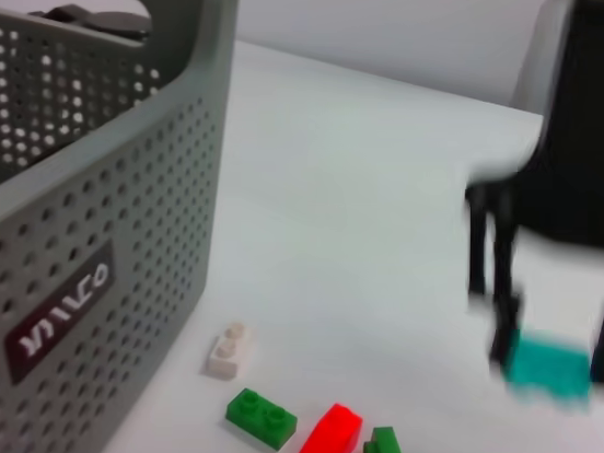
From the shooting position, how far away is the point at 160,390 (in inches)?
13.12

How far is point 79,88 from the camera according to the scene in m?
0.39

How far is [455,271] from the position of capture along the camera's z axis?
1.509 feet

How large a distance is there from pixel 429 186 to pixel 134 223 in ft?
1.17

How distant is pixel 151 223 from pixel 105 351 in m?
0.05

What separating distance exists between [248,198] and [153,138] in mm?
256

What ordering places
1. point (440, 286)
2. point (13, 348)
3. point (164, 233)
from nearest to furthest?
1. point (13, 348)
2. point (164, 233)
3. point (440, 286)

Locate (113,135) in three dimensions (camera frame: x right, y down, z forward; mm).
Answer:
(-60, -29, 213)

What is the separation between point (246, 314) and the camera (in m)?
0.39

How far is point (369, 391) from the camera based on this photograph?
35.3cm

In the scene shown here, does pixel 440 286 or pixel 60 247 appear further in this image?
pixel 440 286

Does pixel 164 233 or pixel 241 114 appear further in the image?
pixel 241 114

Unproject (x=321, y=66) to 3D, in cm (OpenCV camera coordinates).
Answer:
(2.3, -19.1, 79.3)

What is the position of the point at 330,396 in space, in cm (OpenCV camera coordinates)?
(1.5, 8.8, 34.5)

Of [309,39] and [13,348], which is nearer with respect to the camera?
[13,348]

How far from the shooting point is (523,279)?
46.4cm

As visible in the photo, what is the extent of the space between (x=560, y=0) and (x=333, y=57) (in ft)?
0.86

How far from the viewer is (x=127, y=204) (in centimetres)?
24.2

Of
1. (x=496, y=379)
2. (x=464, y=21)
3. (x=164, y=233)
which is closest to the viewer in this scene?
(x=164, y=233)

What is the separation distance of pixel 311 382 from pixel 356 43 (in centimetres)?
55.5

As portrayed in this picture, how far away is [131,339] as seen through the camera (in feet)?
0.92

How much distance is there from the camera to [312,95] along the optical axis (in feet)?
2.32

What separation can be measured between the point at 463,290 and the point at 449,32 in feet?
1.43
